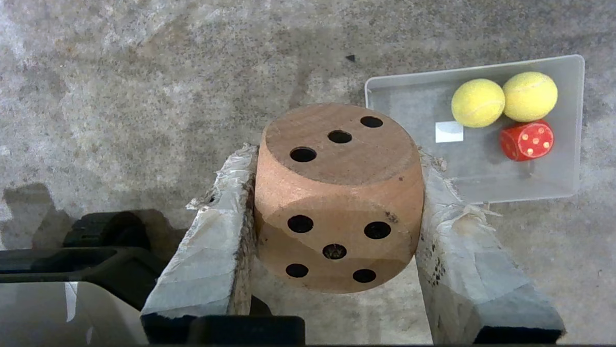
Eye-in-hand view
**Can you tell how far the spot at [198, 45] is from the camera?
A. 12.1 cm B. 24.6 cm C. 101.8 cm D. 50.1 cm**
D

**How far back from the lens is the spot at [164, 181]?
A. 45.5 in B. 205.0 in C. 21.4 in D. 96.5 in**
C

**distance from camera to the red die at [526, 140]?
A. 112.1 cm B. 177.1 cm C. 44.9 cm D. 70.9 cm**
C

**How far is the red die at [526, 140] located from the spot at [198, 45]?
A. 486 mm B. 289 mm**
A

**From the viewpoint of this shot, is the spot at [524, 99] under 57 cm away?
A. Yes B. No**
A

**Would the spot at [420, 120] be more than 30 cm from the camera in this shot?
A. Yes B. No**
A

